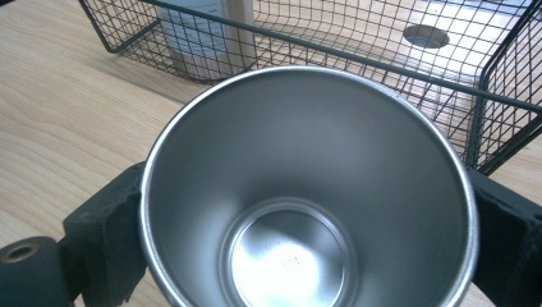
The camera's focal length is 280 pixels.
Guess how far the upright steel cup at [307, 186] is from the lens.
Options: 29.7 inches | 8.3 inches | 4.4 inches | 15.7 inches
4.4 inches
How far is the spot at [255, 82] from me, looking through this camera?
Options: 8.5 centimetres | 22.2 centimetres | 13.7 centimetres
8.5 centimetres
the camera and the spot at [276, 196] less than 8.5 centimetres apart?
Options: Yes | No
No
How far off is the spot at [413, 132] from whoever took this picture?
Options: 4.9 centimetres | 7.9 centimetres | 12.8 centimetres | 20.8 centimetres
7.9 centimetres
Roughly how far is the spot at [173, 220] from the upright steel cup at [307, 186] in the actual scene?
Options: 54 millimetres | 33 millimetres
54 millimetres
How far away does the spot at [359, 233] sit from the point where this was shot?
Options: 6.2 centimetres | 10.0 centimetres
10.0 centimetres
